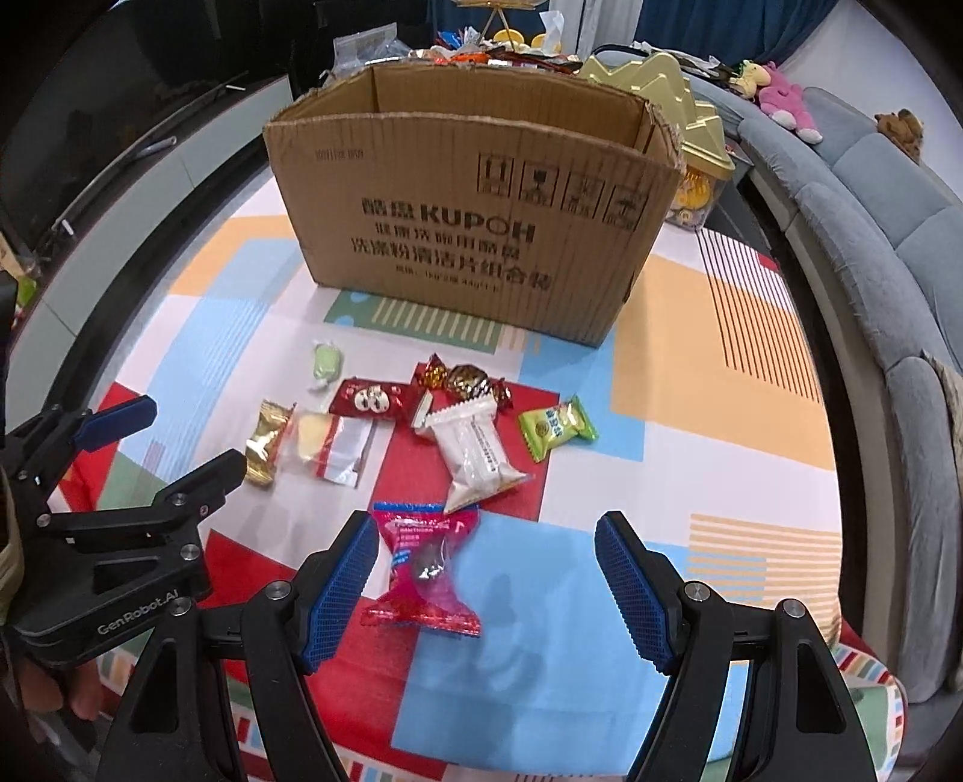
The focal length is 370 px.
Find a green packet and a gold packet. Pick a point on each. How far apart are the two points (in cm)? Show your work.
Green packet: pixel (557, 427), depth ≈ 21.4 cm
Gold packet: pixel (268, 443), depth ≈ 20.4 cm
Difference across the image ≈ 17.9 cm
Depth difference = 21.4 - 20.4 = 1.0 cm
Total distance = sqrt(difference across the image^2 + depth difference^2) = sqrt(17.9^2 + 1.0^2) = 17.9 cm
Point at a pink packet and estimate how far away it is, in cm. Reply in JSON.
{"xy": [425, 566], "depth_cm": 16.3}
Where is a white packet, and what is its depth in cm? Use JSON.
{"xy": [479, 461], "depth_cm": 18.6}
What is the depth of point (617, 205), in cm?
14.7
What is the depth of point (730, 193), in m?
0.42
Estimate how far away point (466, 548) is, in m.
0.20
